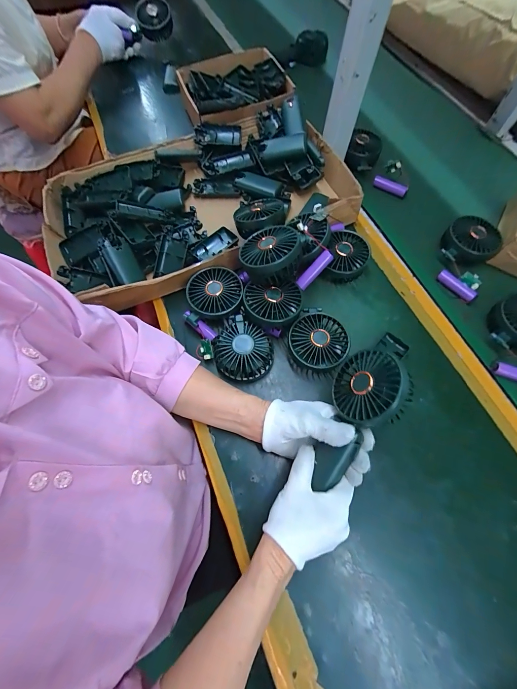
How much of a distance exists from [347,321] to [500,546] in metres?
0.342

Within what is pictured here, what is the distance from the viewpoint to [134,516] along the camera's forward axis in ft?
0.836

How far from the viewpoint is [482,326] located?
0.478 metres

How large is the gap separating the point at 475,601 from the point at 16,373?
0.526 m

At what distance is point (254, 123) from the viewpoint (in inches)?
22.94

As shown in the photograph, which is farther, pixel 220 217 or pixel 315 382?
pixel 220 217

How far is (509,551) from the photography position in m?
0.347

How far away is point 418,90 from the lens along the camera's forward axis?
0.746m

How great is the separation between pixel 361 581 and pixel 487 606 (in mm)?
146

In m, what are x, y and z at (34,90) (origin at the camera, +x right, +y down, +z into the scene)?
(-0.450, -0.510, 0.575)

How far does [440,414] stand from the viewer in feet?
1.344

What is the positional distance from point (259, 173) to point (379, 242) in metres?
0.264

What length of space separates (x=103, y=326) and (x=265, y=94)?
0.598 metres

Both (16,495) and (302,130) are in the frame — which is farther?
(302,130)

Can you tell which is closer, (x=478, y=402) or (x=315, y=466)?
(x=315, y=466)

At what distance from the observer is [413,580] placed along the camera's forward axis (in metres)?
0.338

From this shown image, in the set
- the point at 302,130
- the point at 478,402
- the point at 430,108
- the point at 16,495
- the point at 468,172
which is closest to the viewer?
the point at 16,495

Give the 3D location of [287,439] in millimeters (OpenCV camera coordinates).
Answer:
(35, 115, 347)

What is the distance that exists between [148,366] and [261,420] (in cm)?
15.6

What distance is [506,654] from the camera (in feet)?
1.029

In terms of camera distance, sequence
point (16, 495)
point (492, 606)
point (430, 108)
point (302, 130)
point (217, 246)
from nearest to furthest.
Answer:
1. point (16, 495)
2. point (492, 606)
3. point (217, 246)
4. point (302, 130)
5. point (430, 108)

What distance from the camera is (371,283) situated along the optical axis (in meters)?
0.492

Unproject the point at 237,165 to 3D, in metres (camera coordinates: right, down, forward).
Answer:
(-0.041, -0.351, 0.560)
